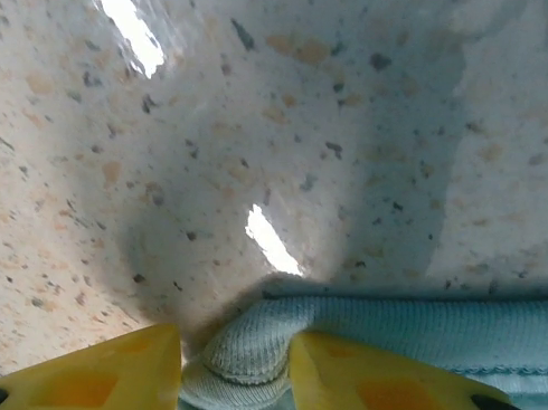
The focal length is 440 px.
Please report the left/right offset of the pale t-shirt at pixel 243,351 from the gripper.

right by 1 mm

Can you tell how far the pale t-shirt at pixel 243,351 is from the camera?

86 mm

